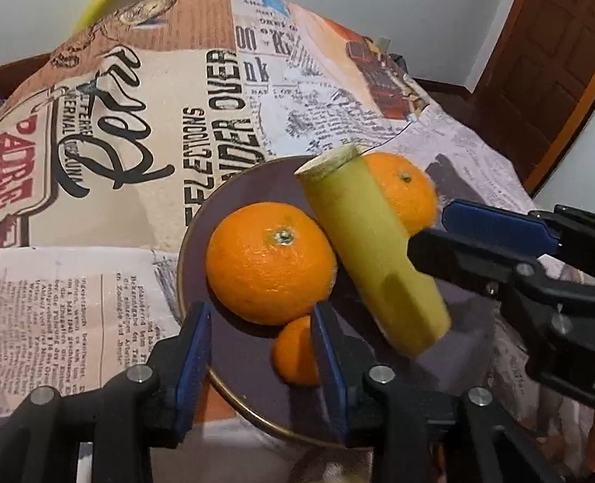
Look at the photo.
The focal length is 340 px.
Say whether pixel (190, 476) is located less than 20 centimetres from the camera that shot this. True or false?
True
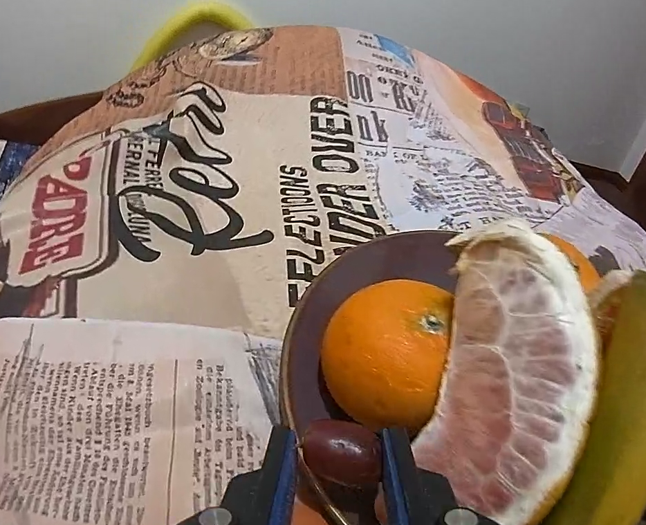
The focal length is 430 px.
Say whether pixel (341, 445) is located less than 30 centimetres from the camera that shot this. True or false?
True
